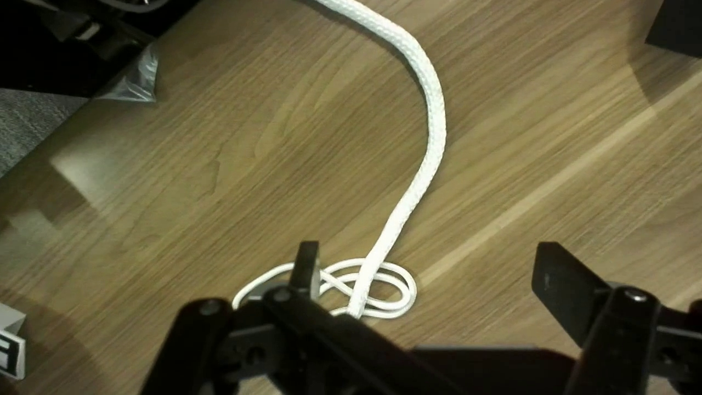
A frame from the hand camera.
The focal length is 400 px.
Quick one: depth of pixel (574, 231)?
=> 0.349 metres.
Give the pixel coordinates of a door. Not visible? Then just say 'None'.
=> None
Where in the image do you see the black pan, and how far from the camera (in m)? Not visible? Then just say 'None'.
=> None
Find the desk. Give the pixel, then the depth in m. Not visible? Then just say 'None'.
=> (247, 175), 0.330 metres
